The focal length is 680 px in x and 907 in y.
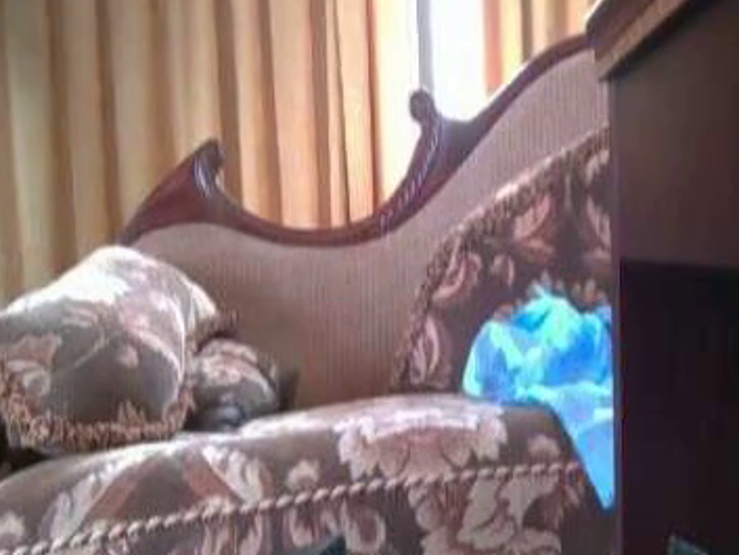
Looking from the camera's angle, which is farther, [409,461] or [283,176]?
[283,176]

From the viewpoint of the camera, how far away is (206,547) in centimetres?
90.3

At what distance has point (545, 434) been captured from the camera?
3.012 feet

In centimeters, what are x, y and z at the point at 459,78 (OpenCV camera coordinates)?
(33.9, -54.6, 252.1)

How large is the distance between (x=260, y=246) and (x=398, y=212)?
14.31 inches

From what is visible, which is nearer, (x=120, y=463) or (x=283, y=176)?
(x=120, y=463)

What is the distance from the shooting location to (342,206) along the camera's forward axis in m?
2.30

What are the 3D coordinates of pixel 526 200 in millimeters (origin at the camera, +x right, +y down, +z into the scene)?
(363, -132, 1540)

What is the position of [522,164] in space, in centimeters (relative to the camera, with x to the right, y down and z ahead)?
(40.1, -21.9, 175.0)

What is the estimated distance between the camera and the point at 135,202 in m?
2.29

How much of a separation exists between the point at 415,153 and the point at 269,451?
1022 mm

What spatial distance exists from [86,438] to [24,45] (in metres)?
1.66

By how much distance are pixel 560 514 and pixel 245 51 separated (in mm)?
1803

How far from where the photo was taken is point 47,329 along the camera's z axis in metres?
1.13

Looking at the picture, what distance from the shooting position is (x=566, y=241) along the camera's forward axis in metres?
1.50

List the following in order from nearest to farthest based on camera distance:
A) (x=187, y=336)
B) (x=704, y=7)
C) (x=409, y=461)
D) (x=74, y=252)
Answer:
(x=704, y=7) → (x=409, y=461) → (x=187, y=336) → (x=74, y=252)

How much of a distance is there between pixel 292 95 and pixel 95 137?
0.63 meters

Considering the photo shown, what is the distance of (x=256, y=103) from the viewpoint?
233.9 centimetres

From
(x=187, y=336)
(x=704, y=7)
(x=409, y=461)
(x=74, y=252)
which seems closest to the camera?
(x=704, y=7)

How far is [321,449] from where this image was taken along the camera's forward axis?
0.95 meters

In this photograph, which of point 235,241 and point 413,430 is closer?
point 413,430

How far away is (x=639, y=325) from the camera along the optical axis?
53.1 centimetres

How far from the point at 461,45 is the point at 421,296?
114.0 centimetres
